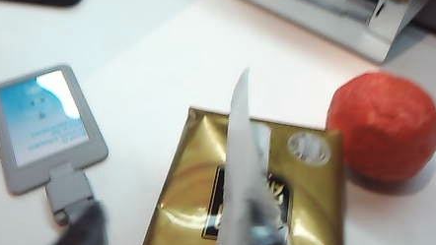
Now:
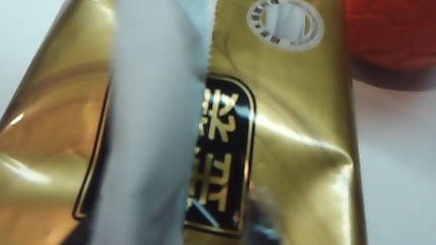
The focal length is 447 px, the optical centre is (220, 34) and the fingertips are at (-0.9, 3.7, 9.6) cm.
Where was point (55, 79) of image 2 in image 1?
[189, 170]
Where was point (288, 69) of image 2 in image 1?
[310, 174]
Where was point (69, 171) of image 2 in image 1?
[199, 216]
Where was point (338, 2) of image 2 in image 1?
[339, 139]
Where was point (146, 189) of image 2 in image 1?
[243, 220]
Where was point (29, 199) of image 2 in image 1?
[181, 229]
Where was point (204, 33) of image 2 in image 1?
[265, 151]
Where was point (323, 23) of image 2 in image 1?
[329, 150]
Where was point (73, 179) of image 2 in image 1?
[201, 220]
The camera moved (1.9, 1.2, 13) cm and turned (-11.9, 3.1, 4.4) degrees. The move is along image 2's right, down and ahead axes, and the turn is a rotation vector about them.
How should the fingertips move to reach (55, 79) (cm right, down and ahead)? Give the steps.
Match in image 1: (189, 170)
Lens distortion: small
Without the rotation = (189, 170) rotated by (11.9, -3.1, -4.4) degrees = (173, 77)
Disparity in x = 173 - 55 = 118 px
Pixels from centre = 173 - 220 = -47 px
Depth = (focal length · move right - pixels from centre · move ahead) / disparity = (447 · 1.9 - (-47) · 13) / 118 = (849.3 - (-611)) / 118 = 1460.3 / 118 = 12.4 cm
Right of the camera = (x - centre x) · depth / focal length = (55 - 220) · 12.4 / 447 = -4.6 cm
Down from the camera = (y - centre y) · depth / focal length = (79 - 34) · 12.4 / 447 = 1.2 cm
From the fingertips = (right, down, depth) - fingertips = (-4.6, 1.2, 12.4) - (-0.9, 3.7, 9.6) = (-3.7, -2.5, 2.8) cm
Between the fingers? no
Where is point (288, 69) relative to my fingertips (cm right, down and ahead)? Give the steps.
Match in image 1: (310, 174)
Lens distortion: small
Without the rotation = (310, 174) rotated by (11.9, -3.1, -4.4) degrees = (288, 70)
Disparity in y = 70 - 69 = 1 px, too small to triangulate
Estimated depth ≈ 13.0 cm
Right of the camera = (x - centre x) · depth / focal length = (288 - 220) · 13.0 / 447 = 2.0 cm
Down from the camera = (y - centre y) · depth / focal length = (69 - 34) · 13.0 / 447 = 1.0 cm
From the fingertips = (right, down, depth) - fingertips = (2.0, 1.0, 13.0) - (-0.9, 3.7, 9.6) = (2.9, -2.7, 3.4) cm
Between the fingers? no
